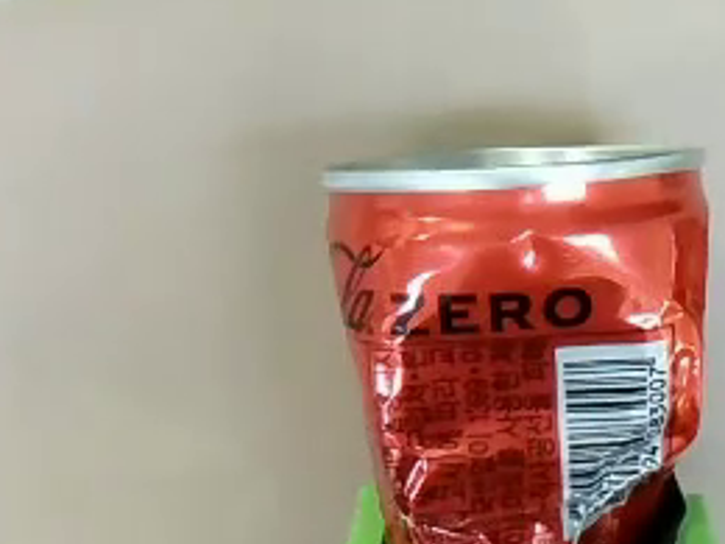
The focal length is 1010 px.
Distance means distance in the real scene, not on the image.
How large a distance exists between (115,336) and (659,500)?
0.095 m

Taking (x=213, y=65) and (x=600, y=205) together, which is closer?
(x=600, y=205)

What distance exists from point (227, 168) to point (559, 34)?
5.9 centimetres

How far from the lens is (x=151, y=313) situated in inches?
6.75

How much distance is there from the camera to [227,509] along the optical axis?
177 millimetres

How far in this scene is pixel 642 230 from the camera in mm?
119

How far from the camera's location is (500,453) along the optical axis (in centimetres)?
12.3

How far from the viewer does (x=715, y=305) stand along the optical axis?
165mm

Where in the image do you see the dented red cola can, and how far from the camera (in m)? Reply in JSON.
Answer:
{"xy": [508, 467], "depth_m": 0.123}

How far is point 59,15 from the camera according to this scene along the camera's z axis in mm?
166

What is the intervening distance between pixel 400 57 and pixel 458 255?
5.5 cm

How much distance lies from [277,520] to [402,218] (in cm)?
7.8

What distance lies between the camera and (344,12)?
0.162m

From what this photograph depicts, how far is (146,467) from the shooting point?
0.578 ft

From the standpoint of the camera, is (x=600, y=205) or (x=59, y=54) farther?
(x=59, y=54)

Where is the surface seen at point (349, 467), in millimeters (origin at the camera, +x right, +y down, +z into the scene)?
(-2, 34, 174)

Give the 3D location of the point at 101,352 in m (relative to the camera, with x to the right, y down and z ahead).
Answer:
(-0.046, 0.014, 0.173)

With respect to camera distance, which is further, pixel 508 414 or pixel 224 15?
pixel 224 15
